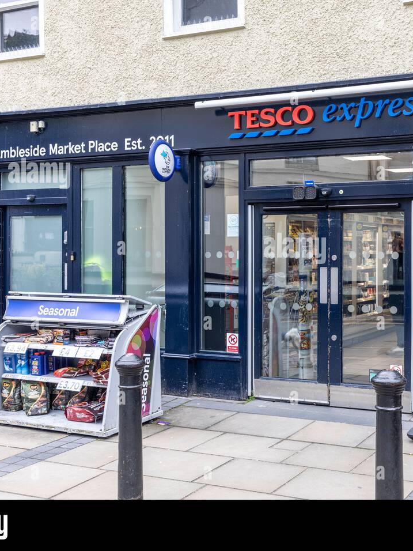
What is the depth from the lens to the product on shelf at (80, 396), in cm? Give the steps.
Opposite edges: (68, 406), (91, 387)
Physical size across the view ≈ 30.3 cm
Apparent size = √((91 − 68)² + (406 − 387)²) = 30 px
Focal length ≈ 720 px
Depth = focal length × physical size ÷ apparent size = 720 × 30.3 ÷ 30 = 727.2 cm
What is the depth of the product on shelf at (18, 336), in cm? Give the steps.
Opposite edges: (2, 336), (34, 334)
Physical size across the view ≈ 32.5 cm
Apparent size = √((34 − 2)² + (336 − 334)²) = 32 px
Depth = focal length × physical size ÷ apparent size = 720 × 32.5 ÷ 32 = 731.2 cm
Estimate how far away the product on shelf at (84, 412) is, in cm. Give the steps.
Opposite edges: (64, 411), (103, 411)
Physical size across the view ≈ 38.5 cm
Apparent size = 103 − 64 = 39 px
Depth = focal length × physical size ÷ apparent size = 720 × 38.5 ÷ 39 = 710.8 cm
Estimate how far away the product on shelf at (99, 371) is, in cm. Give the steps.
Opposite edges: (106, 359), (106, 384)
Physical size across the view ≈ 24.7 cm
Apparent size = 384 − 359 = 25 px
Depth = focal length × physical size ÷ apparent size = 720 × 24.7 ÷ 25 = 711.4 cm
